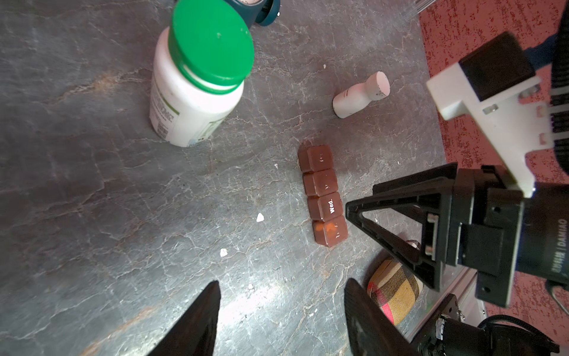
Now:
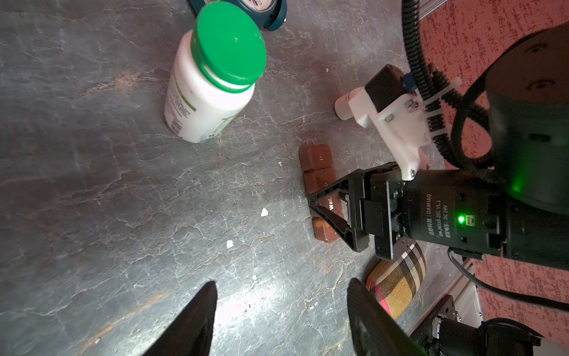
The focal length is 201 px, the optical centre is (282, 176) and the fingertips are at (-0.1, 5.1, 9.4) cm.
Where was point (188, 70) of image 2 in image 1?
[167, 70]
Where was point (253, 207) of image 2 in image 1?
[248, 213]
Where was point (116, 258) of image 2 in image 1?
[100, 273]
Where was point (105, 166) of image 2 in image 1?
[85, 175]
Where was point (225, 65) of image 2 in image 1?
[207, 64]
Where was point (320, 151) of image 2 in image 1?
[320, 152]
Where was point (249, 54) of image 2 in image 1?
[233, 52]
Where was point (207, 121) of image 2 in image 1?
[193, 125]
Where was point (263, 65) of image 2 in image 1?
[250, 63]
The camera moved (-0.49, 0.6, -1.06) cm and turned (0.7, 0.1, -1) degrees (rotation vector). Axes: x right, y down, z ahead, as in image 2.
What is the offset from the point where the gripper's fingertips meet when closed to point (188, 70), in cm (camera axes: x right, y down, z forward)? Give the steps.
In image 1: (167, 70)
Lens distortion: small
With the camera's turn undone = (167, 70) rotated by (-0.7, -0.1, 1) degrees = (169, 71)
Shift in x = 169 - 188 = -19 px
Pixels from centre = 169 - 282 = -113 px
Depth = (focal length * move right - pixels from centre * move ahead) / shift = (201 * (-0.49) - (-113) * (-1.06)) / (-19) = (-98.49 - 119.78) / (-19) = -218.27 / (-19) = 11.5 cm
Right of the camera: about -5.4 cm
Down from the camera: about -5.7 cm
Offset = (right, down, depth) - fingertips = (-5.4, -5.7, 11.5) - (-0.1, 5.1, 9.4) = (-5.3, -10.8, 2.1) cm
Would the fingertips close on that exact spot? no
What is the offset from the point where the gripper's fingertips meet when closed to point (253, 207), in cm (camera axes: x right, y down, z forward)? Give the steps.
In image 1: (248, 213)
Lens distortion: small
With the camera's turn undone = (248, 213) rotated by (-0.7, -0.1, 1) degrees = (247, 215)
Shift in y = 215 - 207 = 8 px, too small to triangulate
Depth by eye: about 21.8 cm
Right of the camera: about -3.2 cm
Down from the camera: about 3.2 cm
Offset = (right, down, depth) - fingertips = (-3.2, 3.2, 21.8) - (-0.1, 5.1, 9.4) = (-3.1, -1.9, 12.4) cm
Would the fingertips close on that exact spot? no
